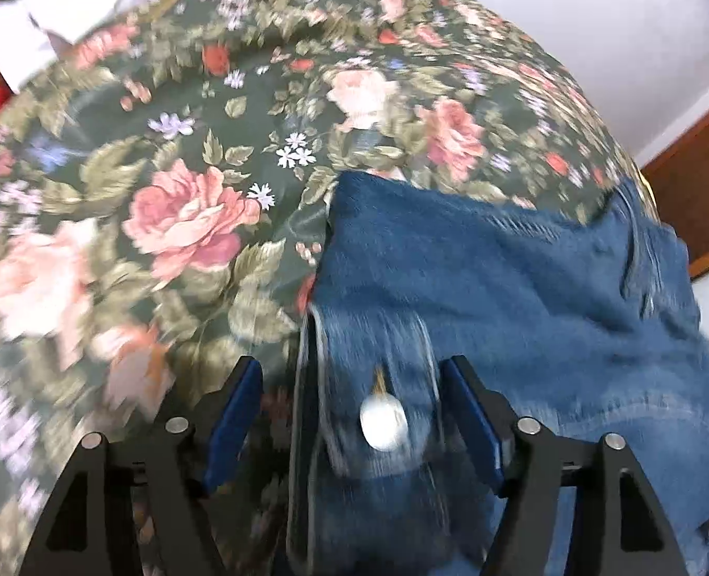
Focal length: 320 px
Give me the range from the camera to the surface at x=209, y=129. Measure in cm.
14.7
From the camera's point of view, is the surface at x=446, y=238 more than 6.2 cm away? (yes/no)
Yes.
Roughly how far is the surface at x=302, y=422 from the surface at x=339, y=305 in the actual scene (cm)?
4.7
